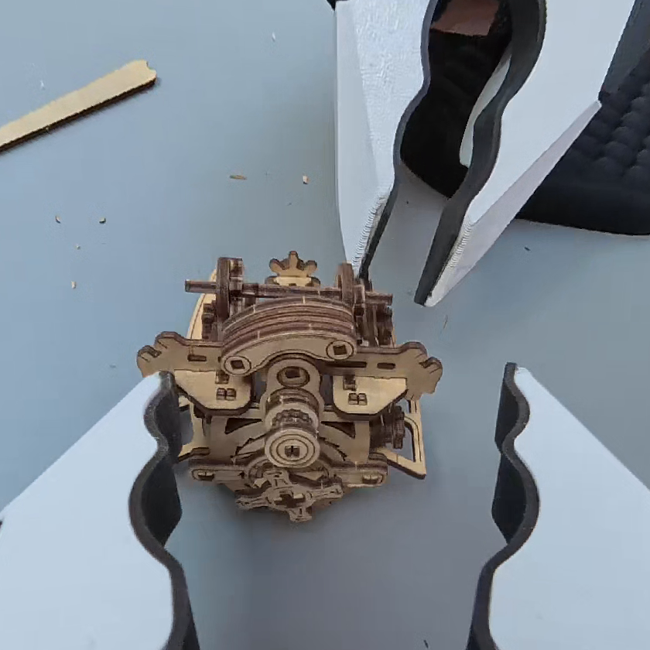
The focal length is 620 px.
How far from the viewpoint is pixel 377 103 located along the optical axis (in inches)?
6.28

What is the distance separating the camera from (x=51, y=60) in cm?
22.6

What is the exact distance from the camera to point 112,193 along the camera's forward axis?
0.214 metres

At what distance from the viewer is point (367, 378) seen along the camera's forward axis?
0.508 ft

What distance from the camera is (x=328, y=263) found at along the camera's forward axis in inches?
9.32

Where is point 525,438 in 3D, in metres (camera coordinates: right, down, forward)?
(0.035, 0.020, 0.103)

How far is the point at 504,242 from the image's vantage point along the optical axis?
0.918 ft

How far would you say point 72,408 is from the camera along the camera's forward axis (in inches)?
7.05

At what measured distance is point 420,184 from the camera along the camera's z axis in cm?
27.3

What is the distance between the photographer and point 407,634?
0.615ft
